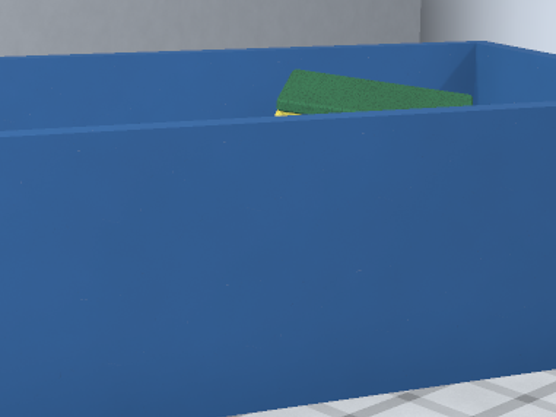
Q: Which is nearer in depth, the point at column 107, row 347 or the point at column 35, row 124?
A: The point at column 107, row 347.
Q: depth check: the point at column 349, row 98 vs the point at column 305, row 314, which is farther
A: The point at column 349, row 98.
Q: How far does the point at column 110, row 324 lie from the point of view of this shot (inches)? A rough figure will do.
A: 19 inches.
Q: The point at column 317, row 340 is how far from the camera (inches)? A rough figure will do.
A: 20 inches.
Q: Length of the straight line joining the point at column 110, row 324 and the point at column 317, row 340 (inches)? A rough figure will do.
A: 3 inches.
Q: What's the z-distance of the point at column 381, row 191 from the camera (inches)? A rough figure will do.
A: 20 inches.
Q: Taking depth into account, what's the distance between the point at column 305, row 314 and the point at column 107, row 347 (inches)? A rough figure will do.
A: 3 inches.
